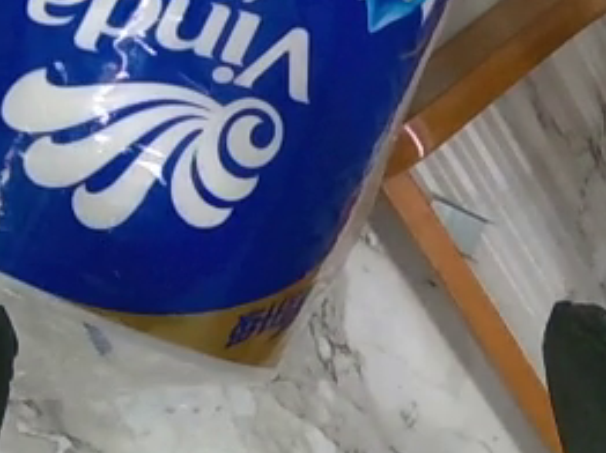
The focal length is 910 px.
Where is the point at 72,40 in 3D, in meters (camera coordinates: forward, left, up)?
(0.148, 0.037, 0.030)

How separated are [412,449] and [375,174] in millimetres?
126

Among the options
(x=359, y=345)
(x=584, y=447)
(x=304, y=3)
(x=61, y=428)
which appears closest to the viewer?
(x=584, y=447)

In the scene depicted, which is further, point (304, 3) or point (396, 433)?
point (396, 433)

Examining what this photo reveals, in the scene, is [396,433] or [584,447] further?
[396,433]

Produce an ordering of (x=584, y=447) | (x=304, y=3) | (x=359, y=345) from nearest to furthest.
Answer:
(x=584, y=447), (x=304, y=3), (x=359, y=345)

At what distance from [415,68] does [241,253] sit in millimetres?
56

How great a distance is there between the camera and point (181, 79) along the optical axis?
0.15 meters

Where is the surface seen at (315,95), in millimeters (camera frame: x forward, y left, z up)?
(161, -2, 23)

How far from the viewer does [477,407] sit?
0.29 metres

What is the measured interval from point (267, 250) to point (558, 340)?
53 millimetres

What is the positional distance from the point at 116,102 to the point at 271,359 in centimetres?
6.2

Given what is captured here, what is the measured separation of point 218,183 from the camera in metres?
0.15

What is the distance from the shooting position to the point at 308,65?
15.9 centimetres

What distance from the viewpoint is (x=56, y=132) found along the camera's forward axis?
0.480 ft

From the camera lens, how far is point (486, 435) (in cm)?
29.4

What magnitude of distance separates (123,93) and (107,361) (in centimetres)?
12.4

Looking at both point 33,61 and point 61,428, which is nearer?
point 33,61

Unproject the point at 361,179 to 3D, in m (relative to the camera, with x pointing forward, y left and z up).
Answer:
(0.182, -0.012, 0.010)

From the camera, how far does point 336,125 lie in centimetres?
16.7

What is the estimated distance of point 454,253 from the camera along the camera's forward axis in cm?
24.7

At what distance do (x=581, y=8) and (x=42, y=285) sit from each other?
164 millimetres

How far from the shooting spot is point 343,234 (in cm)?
19.0
